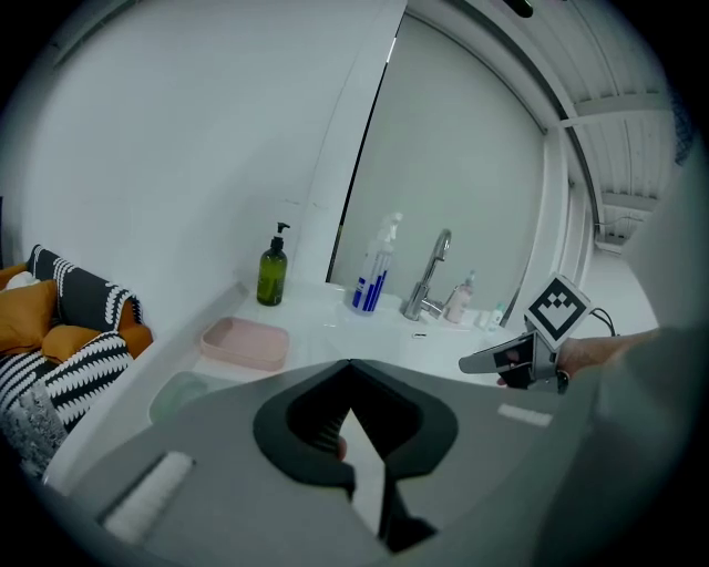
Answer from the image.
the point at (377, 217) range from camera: 59.7 cm
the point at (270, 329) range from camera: 26.1 cm
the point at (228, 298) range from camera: 29.8 cm
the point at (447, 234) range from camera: 32.4 cm
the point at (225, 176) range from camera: 32.1 cm
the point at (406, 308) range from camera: 48.1 cm
